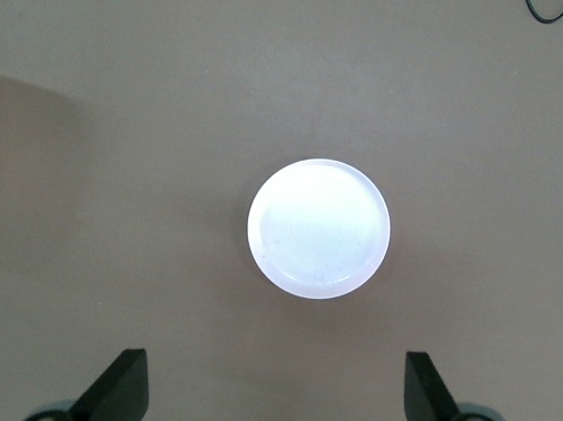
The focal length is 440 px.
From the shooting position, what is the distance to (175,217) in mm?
605

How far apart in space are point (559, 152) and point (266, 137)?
15.22 inches

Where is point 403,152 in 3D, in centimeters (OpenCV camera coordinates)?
(16.2, -7.7, 56.8)

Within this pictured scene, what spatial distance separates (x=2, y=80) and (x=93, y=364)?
408 mm

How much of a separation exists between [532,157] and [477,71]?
0.445 feet

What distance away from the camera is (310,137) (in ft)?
1.888

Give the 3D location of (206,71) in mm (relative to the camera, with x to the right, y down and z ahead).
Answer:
(-97, -181, 576)

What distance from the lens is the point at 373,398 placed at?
61.5cm

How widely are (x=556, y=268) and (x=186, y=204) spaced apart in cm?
51.0

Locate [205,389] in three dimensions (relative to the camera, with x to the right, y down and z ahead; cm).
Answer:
(-10.7, 25.5, 63.3)

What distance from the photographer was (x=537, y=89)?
1.784ft

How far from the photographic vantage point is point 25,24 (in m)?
0.587

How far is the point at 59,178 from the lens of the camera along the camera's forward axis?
61.0 centimetres

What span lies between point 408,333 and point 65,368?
48.9 centimetres

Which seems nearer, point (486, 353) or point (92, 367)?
point (486, 353)

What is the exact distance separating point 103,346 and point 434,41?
614mm

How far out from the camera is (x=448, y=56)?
1.798 ft

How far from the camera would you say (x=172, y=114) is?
587mm

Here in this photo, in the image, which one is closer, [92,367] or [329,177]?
[329,177]

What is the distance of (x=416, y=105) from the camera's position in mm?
559
